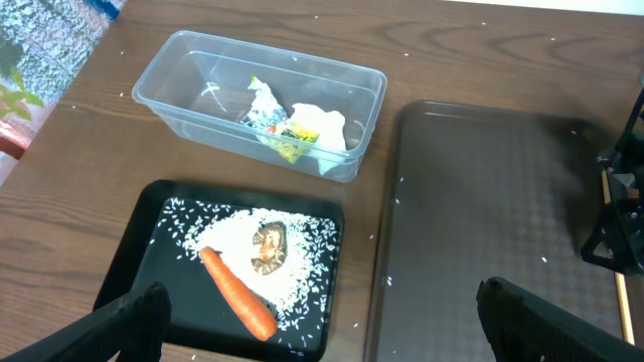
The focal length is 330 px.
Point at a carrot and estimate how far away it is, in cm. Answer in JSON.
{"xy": [252, 311], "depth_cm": 36.5}
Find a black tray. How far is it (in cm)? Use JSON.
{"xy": [206, 327], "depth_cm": 38.3}
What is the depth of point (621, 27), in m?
0.546
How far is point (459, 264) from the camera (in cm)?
39.6
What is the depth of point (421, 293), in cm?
38.6
